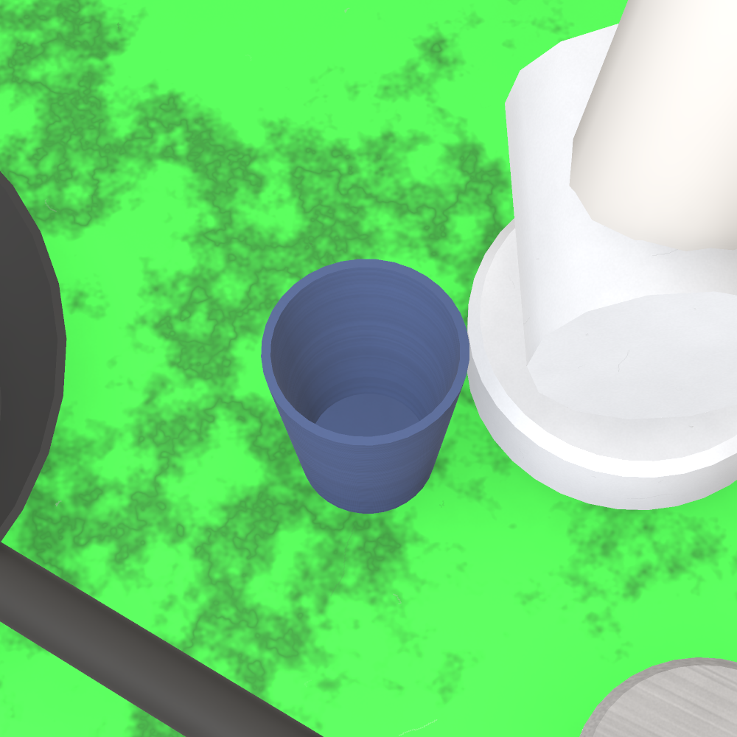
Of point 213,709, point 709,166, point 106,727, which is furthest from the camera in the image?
point 106,727

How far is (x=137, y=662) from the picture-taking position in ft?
2.625

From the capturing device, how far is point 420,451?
0.834 m

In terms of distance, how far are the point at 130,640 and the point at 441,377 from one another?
0.136 m

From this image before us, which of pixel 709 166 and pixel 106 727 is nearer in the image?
pixel 709 166

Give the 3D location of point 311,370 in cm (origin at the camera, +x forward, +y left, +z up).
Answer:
(87.0, 1.9, -0.1)

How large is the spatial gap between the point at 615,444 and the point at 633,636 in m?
0.064

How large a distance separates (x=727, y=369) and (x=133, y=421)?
213 millimetres

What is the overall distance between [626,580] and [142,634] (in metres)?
0.168

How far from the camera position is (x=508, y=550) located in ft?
2.874

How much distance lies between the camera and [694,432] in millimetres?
856

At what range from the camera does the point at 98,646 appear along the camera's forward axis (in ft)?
2.645

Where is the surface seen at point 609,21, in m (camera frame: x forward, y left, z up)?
(0.968, -0.089, 0.128)

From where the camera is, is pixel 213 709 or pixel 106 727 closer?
pixel 213 709

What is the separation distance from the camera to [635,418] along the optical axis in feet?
2.741

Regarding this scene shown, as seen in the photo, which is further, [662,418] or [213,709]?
[662,418]

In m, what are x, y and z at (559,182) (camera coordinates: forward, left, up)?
(0.792, -0.058, 0.056)

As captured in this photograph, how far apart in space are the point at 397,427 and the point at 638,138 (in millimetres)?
191

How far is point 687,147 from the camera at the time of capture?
2.365ft

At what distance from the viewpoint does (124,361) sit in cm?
90.9

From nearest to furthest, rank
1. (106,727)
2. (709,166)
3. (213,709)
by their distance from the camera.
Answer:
(709,166)
(213,709)
(106,727)

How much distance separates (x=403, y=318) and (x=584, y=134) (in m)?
0.111

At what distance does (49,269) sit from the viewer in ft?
2.867
